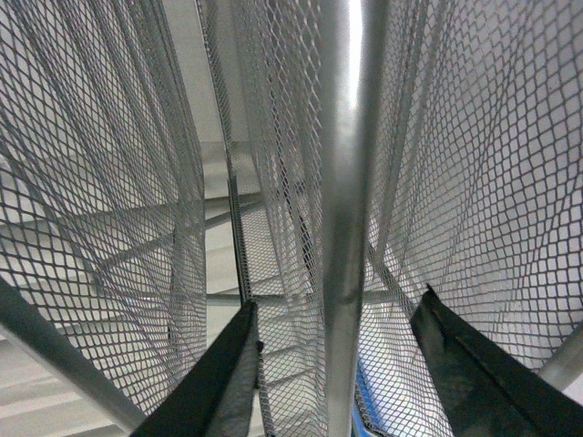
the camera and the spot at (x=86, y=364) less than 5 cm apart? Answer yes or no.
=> no
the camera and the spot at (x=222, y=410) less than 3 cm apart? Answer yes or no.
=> no
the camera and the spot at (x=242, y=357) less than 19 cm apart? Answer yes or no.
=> yes
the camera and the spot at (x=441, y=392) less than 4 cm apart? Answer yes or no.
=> no
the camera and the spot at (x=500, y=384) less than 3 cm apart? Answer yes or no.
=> no
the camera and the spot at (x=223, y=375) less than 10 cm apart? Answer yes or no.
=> yes
